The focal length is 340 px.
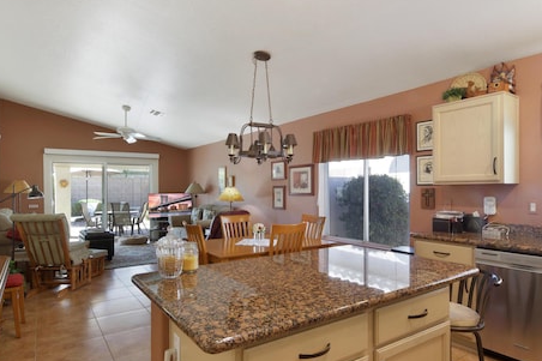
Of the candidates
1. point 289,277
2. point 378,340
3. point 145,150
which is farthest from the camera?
point 145,150

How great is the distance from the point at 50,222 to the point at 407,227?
4.21 m

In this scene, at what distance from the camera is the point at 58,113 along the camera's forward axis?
802cm

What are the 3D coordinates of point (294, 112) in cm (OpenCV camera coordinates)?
(35, -101, 507)

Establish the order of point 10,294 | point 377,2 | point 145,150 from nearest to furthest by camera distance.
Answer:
1. point 377,2
2. point 10,294
3. point 145,150

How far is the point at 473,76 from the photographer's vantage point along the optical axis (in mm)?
3012

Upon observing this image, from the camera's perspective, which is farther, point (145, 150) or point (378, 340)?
point (145, 150)

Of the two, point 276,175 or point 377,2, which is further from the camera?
point 276,175

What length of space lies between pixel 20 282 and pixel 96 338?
0.98 meters

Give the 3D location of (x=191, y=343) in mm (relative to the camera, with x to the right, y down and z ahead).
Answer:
(-264, 541, 1107)

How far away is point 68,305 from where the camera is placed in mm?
3801

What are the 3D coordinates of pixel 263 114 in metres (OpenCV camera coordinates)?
(-0.12, -1.05, 5.44)

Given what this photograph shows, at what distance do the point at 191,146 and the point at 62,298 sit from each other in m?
5.67

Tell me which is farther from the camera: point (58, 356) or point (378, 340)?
point (58, 356)

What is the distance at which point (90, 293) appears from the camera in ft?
13.8

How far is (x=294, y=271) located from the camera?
1583 mm

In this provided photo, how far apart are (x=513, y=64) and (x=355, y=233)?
2.53 metres

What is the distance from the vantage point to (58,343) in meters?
2.86

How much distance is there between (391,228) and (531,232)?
1486 mm

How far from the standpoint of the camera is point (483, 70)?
309 centimetres

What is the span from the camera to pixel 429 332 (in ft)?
4.60

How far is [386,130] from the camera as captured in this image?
154 inches

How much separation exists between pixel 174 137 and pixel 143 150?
1.28m
